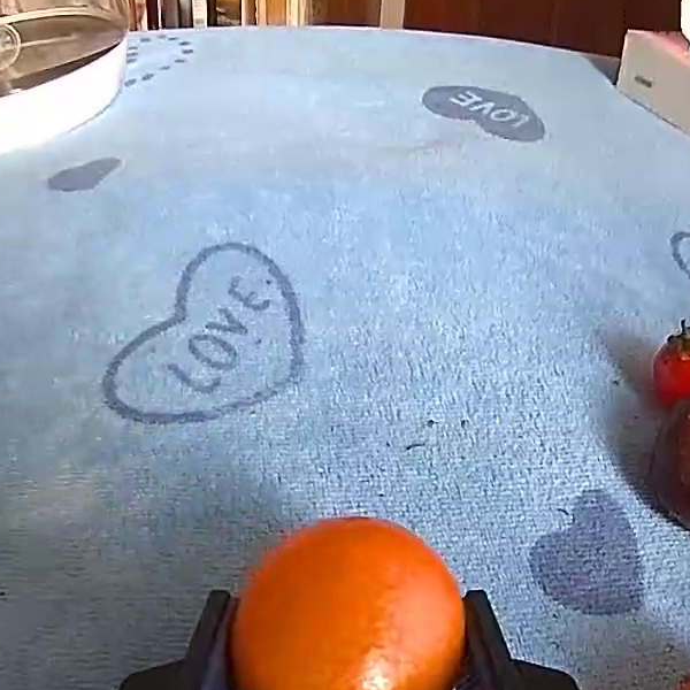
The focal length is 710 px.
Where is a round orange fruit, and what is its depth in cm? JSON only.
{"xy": [346, 644], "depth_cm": 9.6}
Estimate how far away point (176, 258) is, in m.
0.237
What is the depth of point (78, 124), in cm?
31.8
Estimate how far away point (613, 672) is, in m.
0.145
